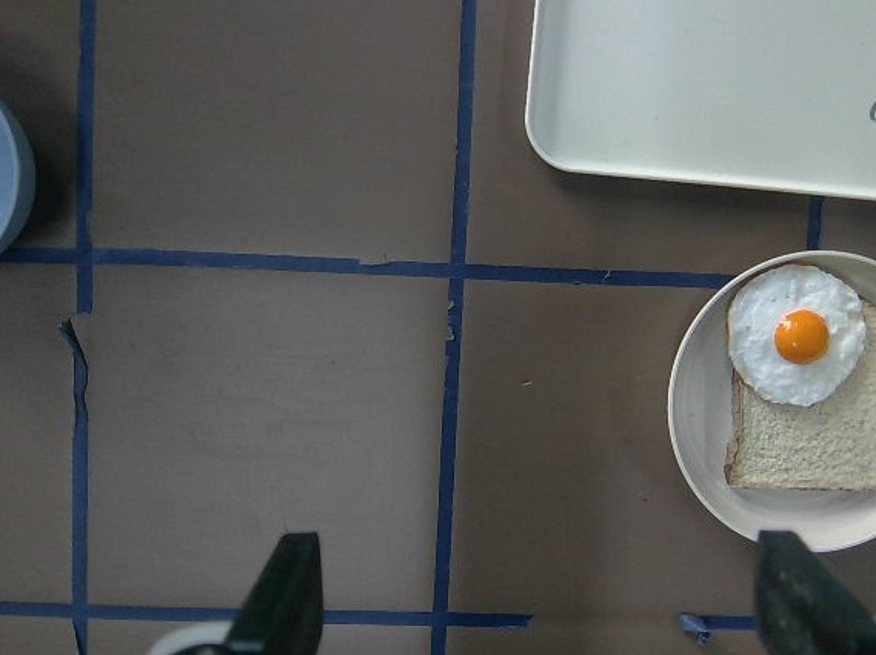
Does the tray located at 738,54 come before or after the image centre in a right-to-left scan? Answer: before
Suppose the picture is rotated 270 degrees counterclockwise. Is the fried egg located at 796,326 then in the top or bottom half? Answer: bottom
